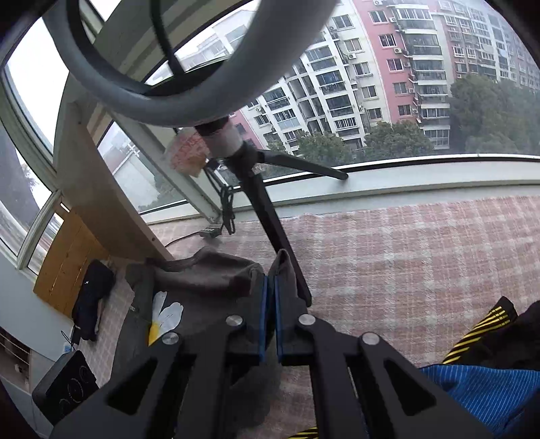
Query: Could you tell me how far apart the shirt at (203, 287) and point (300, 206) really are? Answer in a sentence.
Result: From the shirt at (203, 287) to point (300, 206) it is 7.9 inches.
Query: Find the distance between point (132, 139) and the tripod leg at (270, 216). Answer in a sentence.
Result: The direct distance between point (132, 139) and the tripod leg at (270, 216) works out to 11.0 inches.
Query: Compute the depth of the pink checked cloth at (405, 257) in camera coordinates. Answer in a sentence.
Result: The distance from the camera to the pink checked cloth at (405, 257) is 8.1 inches.
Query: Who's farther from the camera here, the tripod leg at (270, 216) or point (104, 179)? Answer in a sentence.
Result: Given the tripod leg at (270, 216) and point (104, 179), the farther one from the lens is point (104, 179).
